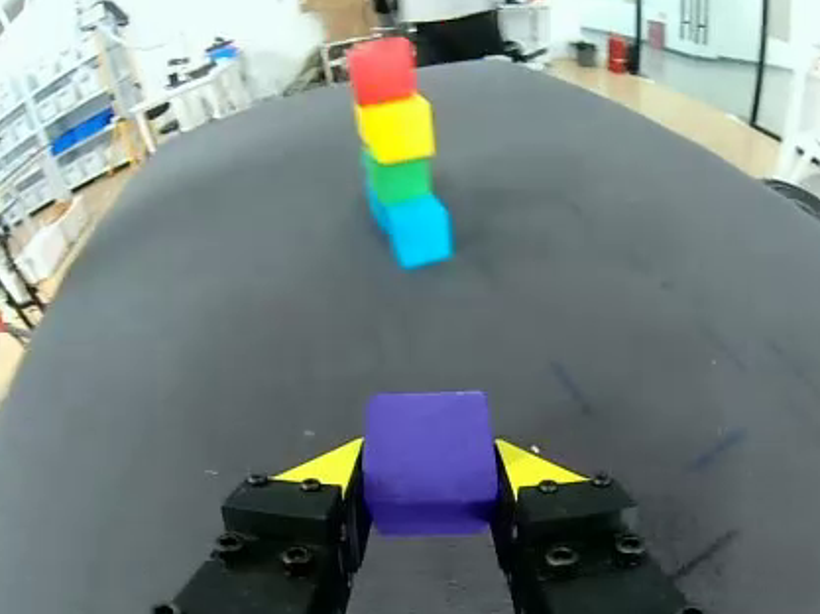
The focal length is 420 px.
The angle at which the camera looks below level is 42°.
